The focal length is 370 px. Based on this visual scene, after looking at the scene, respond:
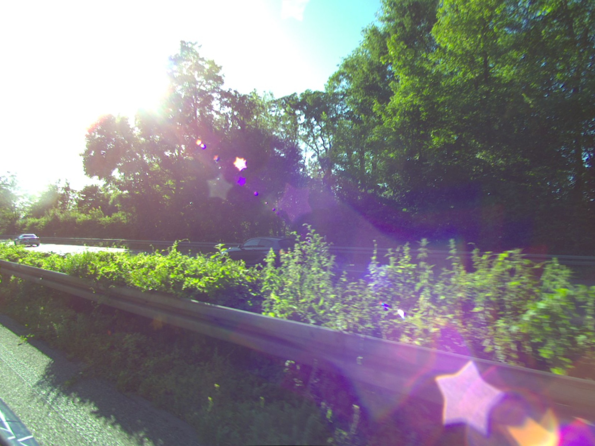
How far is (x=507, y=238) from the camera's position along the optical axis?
626 inches

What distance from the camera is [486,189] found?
51.8ft

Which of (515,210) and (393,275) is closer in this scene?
(393,275)

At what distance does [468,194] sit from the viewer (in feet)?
59.9

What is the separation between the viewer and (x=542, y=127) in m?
15.3

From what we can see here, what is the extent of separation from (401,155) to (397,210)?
151 inches

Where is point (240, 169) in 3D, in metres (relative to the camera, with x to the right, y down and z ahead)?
(-4.13, -3.77, 26.89)

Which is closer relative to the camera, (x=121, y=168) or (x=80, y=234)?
(x=121, y=168)

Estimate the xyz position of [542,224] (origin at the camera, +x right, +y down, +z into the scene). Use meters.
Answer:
(9.74, 0.07, 15.03)

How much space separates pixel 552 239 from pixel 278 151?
16.8 metres

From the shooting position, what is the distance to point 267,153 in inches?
1007

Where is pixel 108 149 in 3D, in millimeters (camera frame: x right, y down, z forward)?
(-16927, -6365, 32782)

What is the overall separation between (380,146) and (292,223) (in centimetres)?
882

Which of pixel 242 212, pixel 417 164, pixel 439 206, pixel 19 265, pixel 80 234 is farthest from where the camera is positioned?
pixel 80 234

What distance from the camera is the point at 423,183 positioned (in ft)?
63.6

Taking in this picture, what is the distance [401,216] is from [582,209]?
7229 mm

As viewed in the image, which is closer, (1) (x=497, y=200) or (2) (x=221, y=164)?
(1) (x=497, y=200)

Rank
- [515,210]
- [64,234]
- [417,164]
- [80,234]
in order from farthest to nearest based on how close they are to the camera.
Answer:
[64,234], [80,234], [417,164], [515,210]

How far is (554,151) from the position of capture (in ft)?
50.4

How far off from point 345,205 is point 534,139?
357 inches

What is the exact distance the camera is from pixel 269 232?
25.4 meters

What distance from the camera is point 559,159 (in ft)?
59.7

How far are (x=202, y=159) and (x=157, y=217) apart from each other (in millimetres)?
10951
